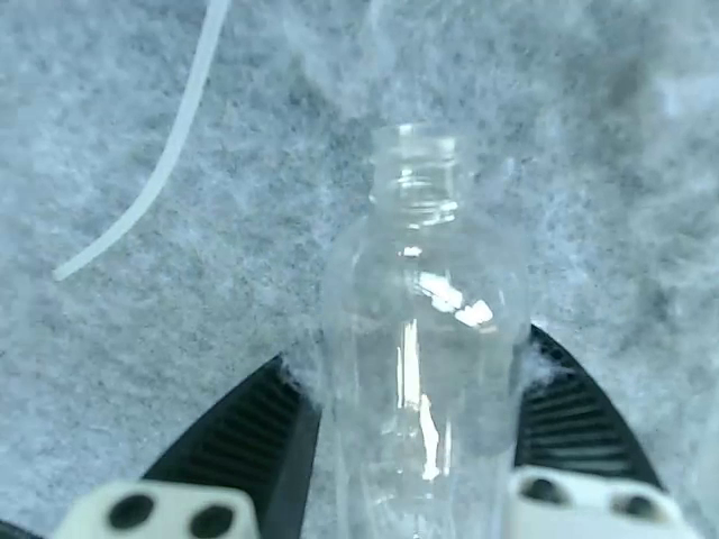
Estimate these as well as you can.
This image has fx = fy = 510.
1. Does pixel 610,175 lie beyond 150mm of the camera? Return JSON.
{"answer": false}
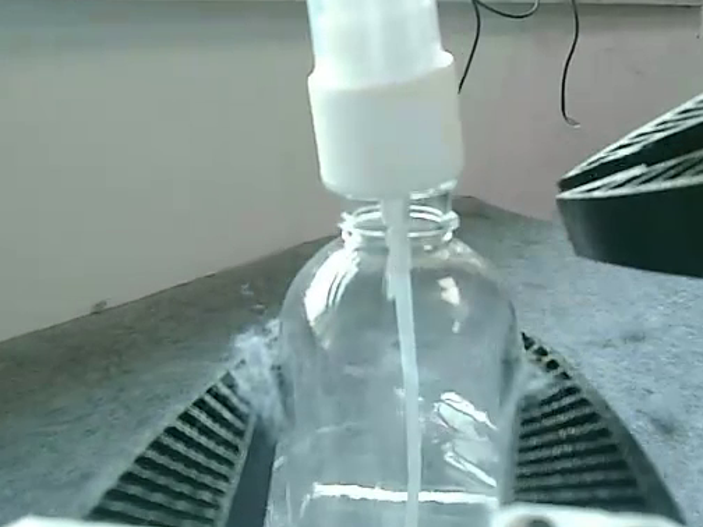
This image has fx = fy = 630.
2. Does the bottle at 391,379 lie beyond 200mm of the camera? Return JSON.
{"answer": false}
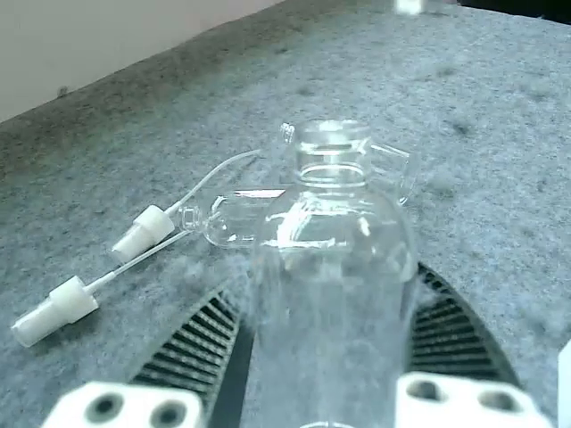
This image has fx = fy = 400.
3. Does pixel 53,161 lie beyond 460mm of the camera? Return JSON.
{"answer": false}
